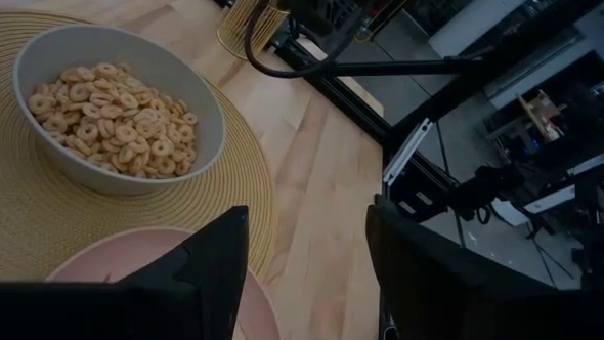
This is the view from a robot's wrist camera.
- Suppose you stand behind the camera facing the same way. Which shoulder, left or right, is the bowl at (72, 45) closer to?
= left
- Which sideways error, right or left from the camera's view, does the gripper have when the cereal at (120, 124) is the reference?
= right
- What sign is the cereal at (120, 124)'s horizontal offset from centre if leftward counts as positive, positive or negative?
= positive
